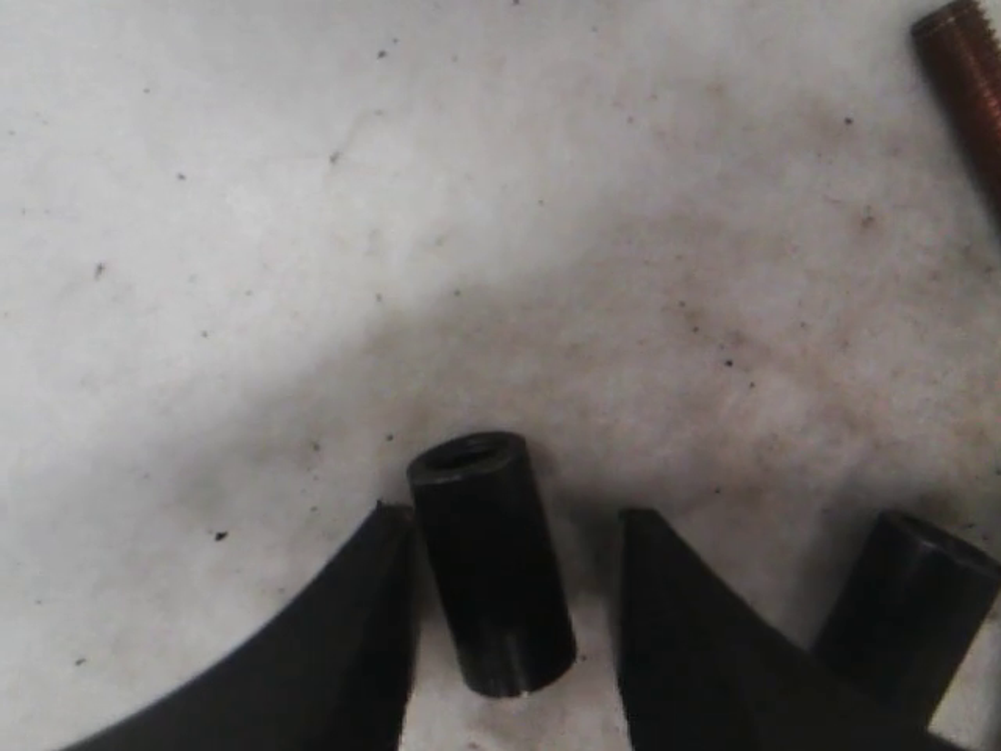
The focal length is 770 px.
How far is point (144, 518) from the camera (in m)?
0.12
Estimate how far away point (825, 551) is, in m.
0.12
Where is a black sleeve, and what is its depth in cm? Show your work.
Pixel: (488, 565)
Opposite edges: (459, 438), (528, 694)
Span in pixels = √((528 − 459)² + (694 − 438)²) = 265 px
Actual span ≈ 3.7 cm
Distance from the camera = focal length × actual span / span in pixels = 770 × 3.7 / 265 = 10.8 cm
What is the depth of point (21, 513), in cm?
11.6
